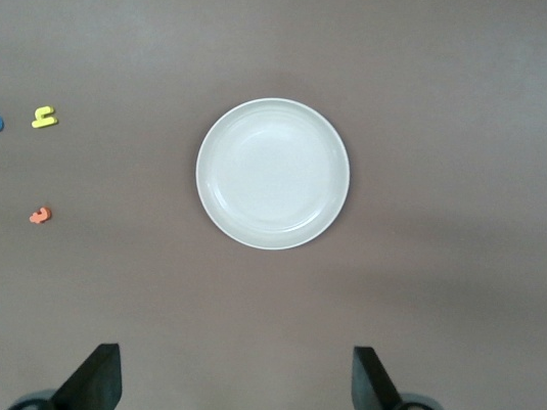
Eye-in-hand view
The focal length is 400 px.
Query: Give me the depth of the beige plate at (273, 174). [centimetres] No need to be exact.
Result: Around 53 cm.
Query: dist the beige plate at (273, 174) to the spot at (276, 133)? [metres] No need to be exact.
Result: Approximately 0.05 m.
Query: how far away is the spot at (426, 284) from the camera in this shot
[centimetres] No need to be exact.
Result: Somewhere near 56 cm.
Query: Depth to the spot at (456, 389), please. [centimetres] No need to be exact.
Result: 59 cm or so.
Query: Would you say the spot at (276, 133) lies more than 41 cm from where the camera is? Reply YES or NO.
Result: YES
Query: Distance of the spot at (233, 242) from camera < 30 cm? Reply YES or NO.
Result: NO
